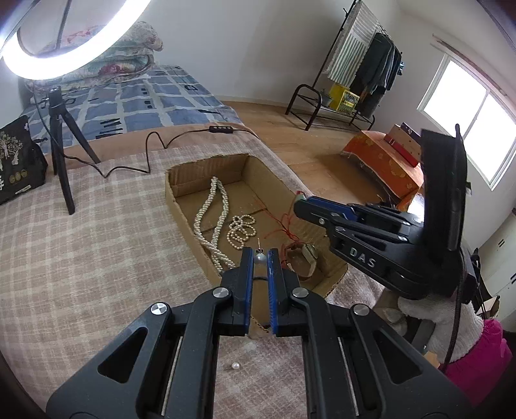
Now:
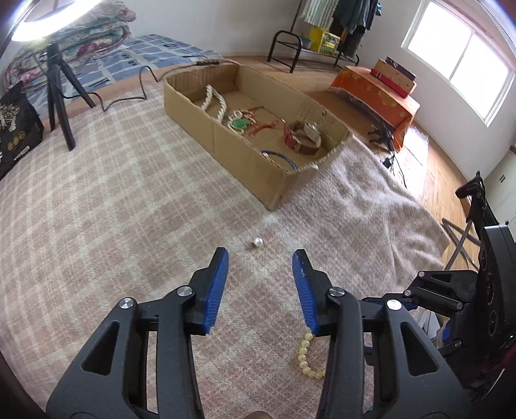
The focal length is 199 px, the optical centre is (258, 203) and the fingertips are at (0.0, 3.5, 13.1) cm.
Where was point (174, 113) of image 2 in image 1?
[172, 211]
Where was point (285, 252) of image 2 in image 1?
[258, 374]
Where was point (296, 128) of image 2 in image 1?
[295, 247]
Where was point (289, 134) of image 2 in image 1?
[285, 259]
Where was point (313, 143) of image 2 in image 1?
[307, 268]
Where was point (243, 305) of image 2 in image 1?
[216, 407]
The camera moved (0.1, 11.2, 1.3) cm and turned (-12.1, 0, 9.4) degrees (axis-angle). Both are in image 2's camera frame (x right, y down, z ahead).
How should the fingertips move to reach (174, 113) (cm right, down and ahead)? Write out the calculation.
Same point in image 1: (172, 211)
Lens distortion: too large to triangulate
Depth by eye ≈ 25.9 cm
Right of the camera ≈ -12.7 cm
Down from the camera ≈ -13.5 cm
Offset = (right, down, depth) − fingertips = (-12.7, -13.5, 25.9) − (0.0, 3.5, 13.1) = (-12.7, -17.0, 12.8) cm
Would closing now pinch that exact spot? no
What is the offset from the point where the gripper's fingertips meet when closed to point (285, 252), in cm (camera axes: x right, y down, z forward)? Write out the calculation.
Same point in image 1: (258, 374)
Lens distortion: too large to triangulate
Depth by eye ≈ 19.7 cm
Right of the camera ≈ 2.8 cm
Down from the camera ≈ 5.0 cm
Offset = (right, down, depth) − fingertips = (2.8, 5.0, 19.7) − (0.0, 3.5, 13.1) = (2.8, 1.5, 6.6) cm
Would closing now pinch that exact spot? no
